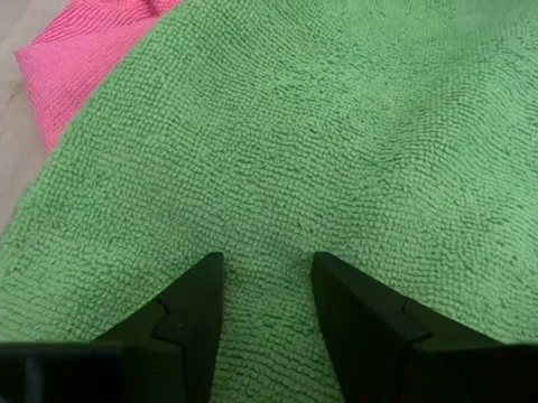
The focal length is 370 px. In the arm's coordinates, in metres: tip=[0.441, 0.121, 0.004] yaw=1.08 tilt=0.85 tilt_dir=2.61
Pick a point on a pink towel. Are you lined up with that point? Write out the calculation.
Pink towel: at (81, 45)
Where the gripper would land, going straight down: (272, 270)
Gap right in the picture ≈ -0.077 m
Gap up in the picture ≈ 0.095 m
Picture right, in the arm's axes = (cos(yaw), sin(yaw)) = (cos(1.08), sin(1.08)) = (0.471, 0.882)
Picture up, in the arm's axes = (-sin(yaw), cos(yaw)) = (-0.882, 0.471)
Move = gap right × picture right + gap up × picture up = -0.077 × (0.471, 0.882) + 0.095 × (-0.882, 0.471) = (-0.120, -0.023) m
Goal = tip + move = (0.441, 0.121) + (-0.120, -0.023) = (0.321, 0.098) m
Distance to move = √((-0.120)² + (-0.023)²) = 0.122 m
Lined up (within 0.02 m)? 0.122 ≥ 0.02, so no
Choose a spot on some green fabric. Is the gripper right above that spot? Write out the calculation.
Green fabric: at (370, 130)
Where the gripper would land, going straight down: (272, 270)
Gap right in the picture ≈ 0.038 m
Gap up in the picture ≈ 0.051 m
Picture right, in the arm's axes = (cos(yaw), sin(yaw)) = (cos(1.08), sin(1.08)) = (0.471, 0.882)
Picture up, in the arm's axes = (-sin(yaw), cos(yaw)) = (-0.882, 0.471)
Move = gap right × picture right + gap up × picture up = 0.038 × (0.471, 0.882) + 0.051 × (-0.882, 0.471) = (-0.027, 0.058) m
Goal = tip + move = (0.441, 0.121) + (-0.027, 0.058) = (0.414, 0.179) m
Distance to move = √((-0.027)² + 0.058²) = 0.064 m
Lined up (within 0.02 m)? 0.064 ≥ 0.02, so no
